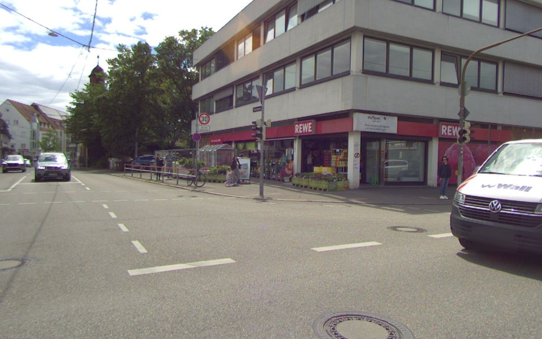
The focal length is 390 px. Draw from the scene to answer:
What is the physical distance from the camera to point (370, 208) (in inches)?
472

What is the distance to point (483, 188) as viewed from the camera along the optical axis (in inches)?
254

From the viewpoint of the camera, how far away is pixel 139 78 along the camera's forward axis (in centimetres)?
4318

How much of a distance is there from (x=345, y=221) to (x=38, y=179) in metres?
18.3

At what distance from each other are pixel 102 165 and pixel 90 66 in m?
19.4

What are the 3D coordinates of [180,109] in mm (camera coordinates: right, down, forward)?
(-10977, -6991, 46892)

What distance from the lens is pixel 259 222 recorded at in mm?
9018

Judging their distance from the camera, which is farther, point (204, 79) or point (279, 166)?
point (204, 79)

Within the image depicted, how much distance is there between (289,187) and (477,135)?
11804 mm

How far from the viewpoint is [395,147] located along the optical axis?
2293 cm

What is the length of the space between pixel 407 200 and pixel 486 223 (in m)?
8.32

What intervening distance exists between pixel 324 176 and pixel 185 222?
35.7ft

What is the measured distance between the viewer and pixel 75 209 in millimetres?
10323

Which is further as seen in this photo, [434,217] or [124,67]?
[124,67]

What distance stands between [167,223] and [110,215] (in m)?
1.82

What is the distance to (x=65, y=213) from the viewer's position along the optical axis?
31.5 feet

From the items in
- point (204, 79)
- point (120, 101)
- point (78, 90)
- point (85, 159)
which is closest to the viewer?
point (204, 79)

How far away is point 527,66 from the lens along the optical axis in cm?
2427

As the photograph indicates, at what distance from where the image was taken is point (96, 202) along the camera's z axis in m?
11.9

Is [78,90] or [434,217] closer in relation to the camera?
[434,217]

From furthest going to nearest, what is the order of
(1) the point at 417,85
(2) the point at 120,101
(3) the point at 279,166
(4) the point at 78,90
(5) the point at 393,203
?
(4) the point at 78,90, (2) the point at 120,101, (3) the point at 279,166, (1) the point at 417,85, (5) the point at 393,203

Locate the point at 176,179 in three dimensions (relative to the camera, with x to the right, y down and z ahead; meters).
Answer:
(-5.57, 0.57, 22.95)

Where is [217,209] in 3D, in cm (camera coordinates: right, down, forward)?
(-150, 107, 1086)
